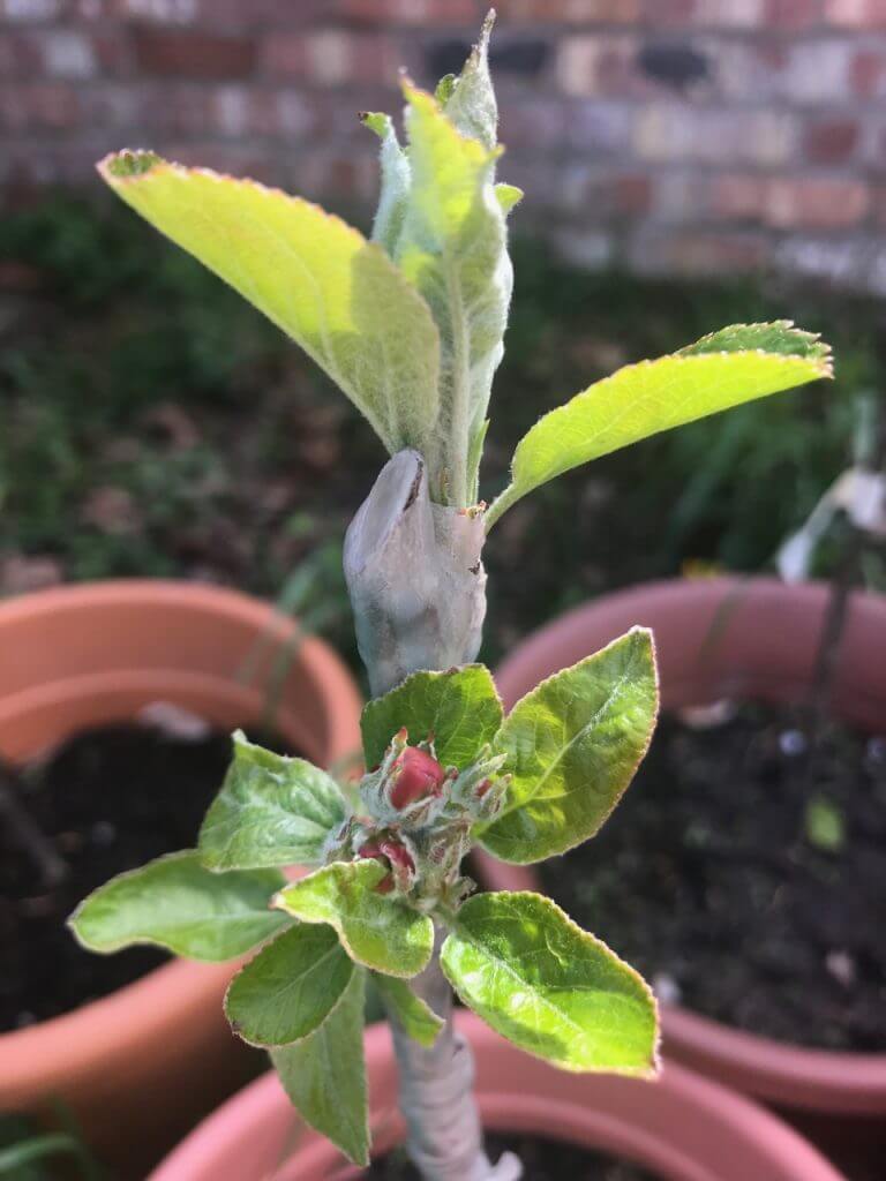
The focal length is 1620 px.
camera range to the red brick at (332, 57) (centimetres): 243.6
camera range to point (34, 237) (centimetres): 267.7
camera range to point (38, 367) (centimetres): 245.5
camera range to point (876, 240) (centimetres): 245.0
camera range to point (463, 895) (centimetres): 74.1
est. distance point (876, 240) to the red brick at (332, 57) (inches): 34.1
